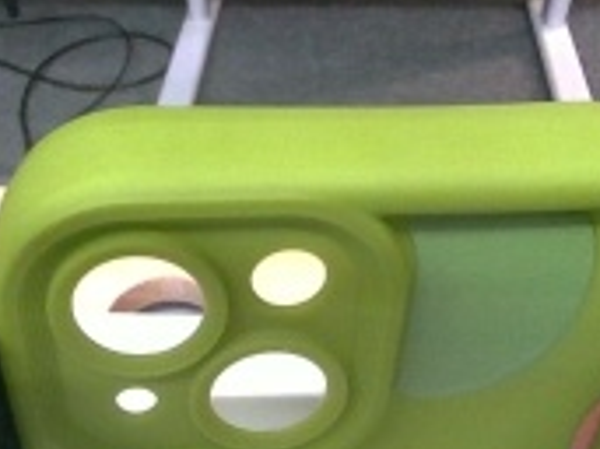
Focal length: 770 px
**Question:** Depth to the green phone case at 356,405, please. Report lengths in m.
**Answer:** 0.081 m.

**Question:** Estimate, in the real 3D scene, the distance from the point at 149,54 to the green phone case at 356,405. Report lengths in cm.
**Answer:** 161.8 cm.

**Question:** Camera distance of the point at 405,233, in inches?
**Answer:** 2.9 in.

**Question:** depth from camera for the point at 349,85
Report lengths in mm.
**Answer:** 1548 mm.

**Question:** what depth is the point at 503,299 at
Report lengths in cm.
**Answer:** 7.8 cm.

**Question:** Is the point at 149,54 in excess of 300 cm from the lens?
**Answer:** No.

